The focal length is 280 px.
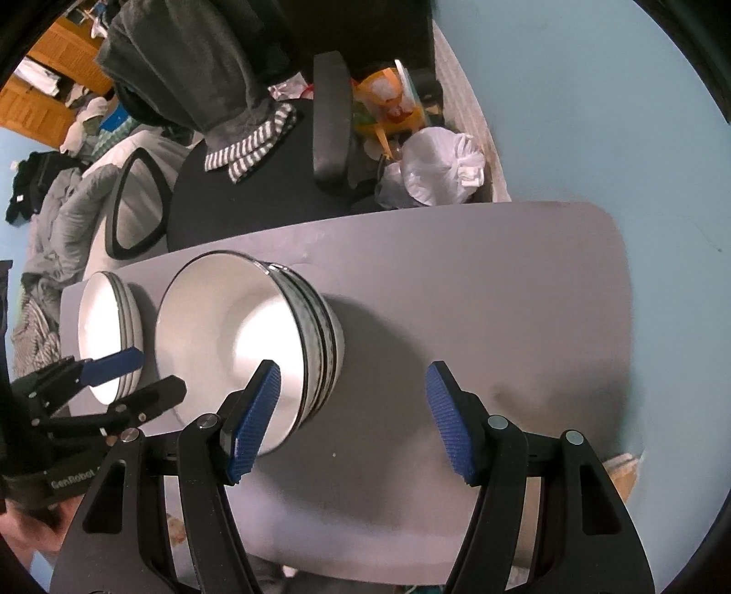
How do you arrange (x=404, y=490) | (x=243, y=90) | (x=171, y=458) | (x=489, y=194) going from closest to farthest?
(x=171, y=458) → (x=404, y=490) → (x=243, y=90) → (x=489, y=194)

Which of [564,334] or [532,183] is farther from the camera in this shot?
[532,183]

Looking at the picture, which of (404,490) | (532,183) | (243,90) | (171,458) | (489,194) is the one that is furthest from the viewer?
(489,194)

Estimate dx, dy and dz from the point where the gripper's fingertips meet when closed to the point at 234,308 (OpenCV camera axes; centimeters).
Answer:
(-8.2, -2.9, 5.1)

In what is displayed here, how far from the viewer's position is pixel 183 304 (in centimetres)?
15.5

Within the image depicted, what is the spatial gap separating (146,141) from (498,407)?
1357mm

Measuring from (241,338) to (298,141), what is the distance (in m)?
0.454

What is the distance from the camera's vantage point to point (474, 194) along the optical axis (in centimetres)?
57.3

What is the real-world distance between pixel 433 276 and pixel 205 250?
0.723 ft

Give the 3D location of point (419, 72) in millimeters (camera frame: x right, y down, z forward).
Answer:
(224, -763, 715)

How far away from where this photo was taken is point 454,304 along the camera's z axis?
0.641 feet

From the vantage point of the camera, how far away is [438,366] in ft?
0.354

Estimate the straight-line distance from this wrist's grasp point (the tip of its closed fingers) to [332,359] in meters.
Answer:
0.029

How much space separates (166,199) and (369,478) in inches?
29.45

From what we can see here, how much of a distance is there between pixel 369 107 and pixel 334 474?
0.773 meters

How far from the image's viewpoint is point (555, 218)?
0.577 ft

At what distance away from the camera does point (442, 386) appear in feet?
0.321

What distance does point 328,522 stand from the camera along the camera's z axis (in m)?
0.206

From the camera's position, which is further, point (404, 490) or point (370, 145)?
point (370, 145)

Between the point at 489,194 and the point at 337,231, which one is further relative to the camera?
the point at 489,194

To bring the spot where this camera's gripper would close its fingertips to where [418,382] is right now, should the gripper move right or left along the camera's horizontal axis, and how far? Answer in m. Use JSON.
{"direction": "right", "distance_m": 0.047}

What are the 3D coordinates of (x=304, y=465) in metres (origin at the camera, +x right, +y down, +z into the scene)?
(-0.044, 0.151, 0.217)

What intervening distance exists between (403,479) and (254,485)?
0.502 ft

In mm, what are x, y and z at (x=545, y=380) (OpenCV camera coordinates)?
(147, 64, 172)

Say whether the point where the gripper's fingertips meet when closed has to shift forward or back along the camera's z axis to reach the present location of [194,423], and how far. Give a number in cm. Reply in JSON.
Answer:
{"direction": "back", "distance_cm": 5.7}

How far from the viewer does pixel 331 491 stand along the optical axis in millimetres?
208

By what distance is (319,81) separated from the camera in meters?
0.310
